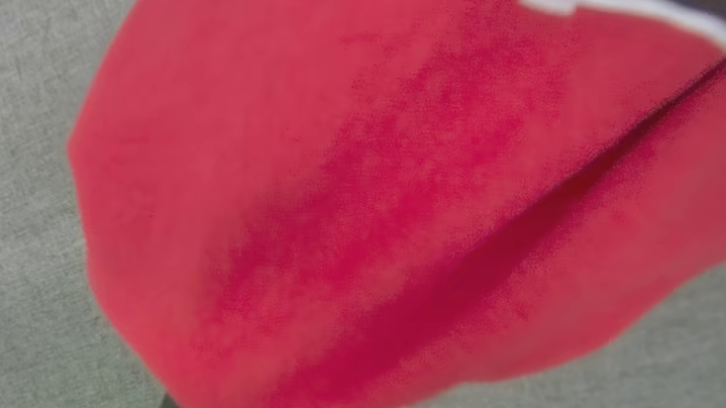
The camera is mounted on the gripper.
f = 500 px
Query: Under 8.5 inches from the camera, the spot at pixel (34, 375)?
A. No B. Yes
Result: B
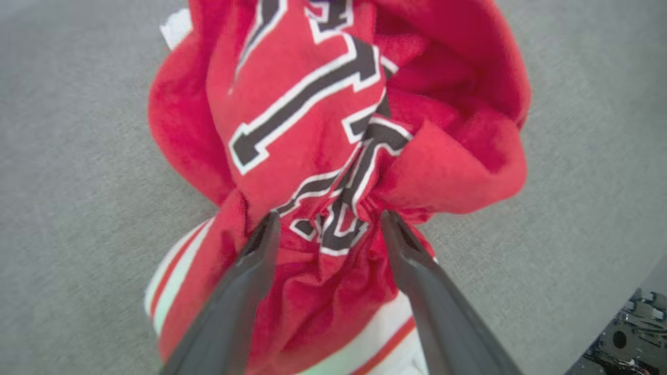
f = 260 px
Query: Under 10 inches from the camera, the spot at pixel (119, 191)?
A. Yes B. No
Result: A
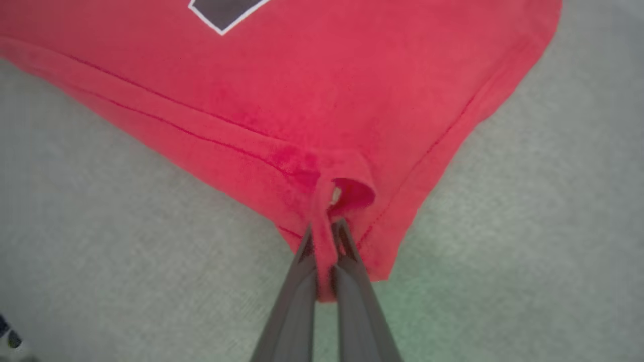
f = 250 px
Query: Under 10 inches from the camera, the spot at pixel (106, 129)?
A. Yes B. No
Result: A
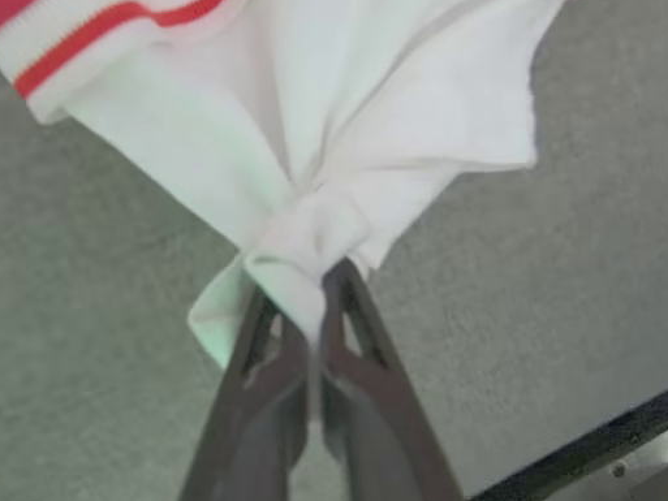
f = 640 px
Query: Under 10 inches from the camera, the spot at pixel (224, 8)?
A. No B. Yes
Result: B
